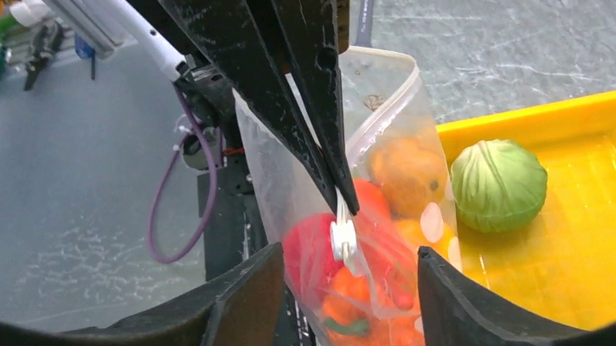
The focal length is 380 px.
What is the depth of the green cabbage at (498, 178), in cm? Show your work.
Physical size ≈ 9.3 cm
Edges: (496, 139), (502, 231)
Size in the image = √((502 - 496)² + (231 - 139)²) = 92 px
Depth = focal length × physical size / size in the image = 380 × 9.3 / 92 = 38.4 cm
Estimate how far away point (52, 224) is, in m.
0.525
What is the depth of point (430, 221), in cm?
27.3
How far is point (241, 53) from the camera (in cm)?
12.5
